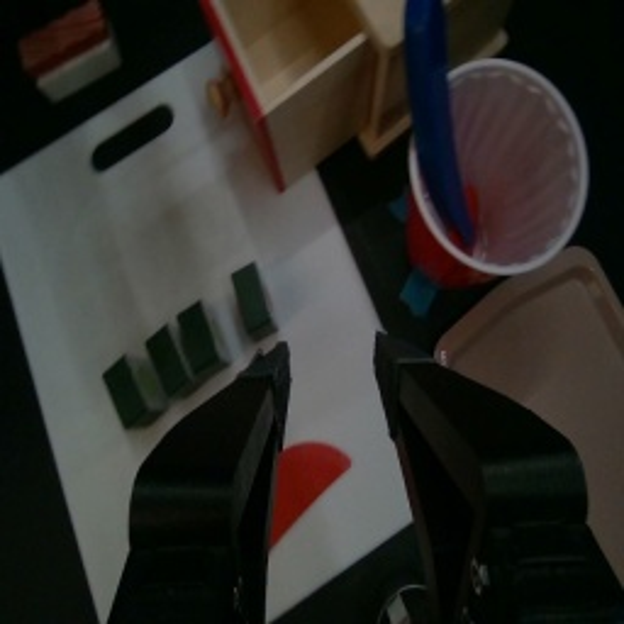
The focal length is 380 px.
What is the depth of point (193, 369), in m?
0.290
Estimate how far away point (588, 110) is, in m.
0.320
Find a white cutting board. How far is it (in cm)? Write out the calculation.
Pixel: (93, 264)
Edges: (38, 387), (367, 297)
Size in the image = √((367 - 38)² + (387 - 297)²) = 341 px
Real size ≈ 26.7 cm
Distance from the camera = focal length × real size / size in the image = 380 × 26.7 / 341 = 29.8 cm
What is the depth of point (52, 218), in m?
0.312
